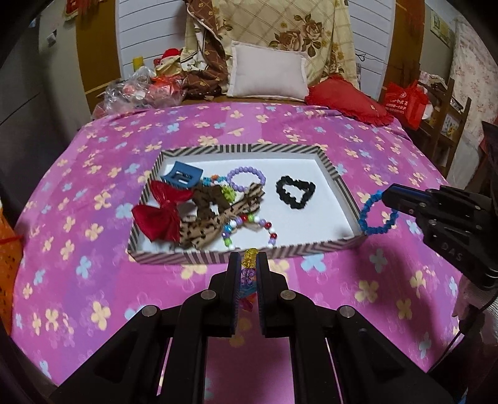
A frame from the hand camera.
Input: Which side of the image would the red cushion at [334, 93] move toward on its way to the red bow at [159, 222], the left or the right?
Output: Left
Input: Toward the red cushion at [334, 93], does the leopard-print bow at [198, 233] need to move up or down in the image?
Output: Up
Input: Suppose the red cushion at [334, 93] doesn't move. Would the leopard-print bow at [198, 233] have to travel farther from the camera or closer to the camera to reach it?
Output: Farther
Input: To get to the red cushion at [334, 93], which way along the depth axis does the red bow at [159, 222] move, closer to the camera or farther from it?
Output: Farther
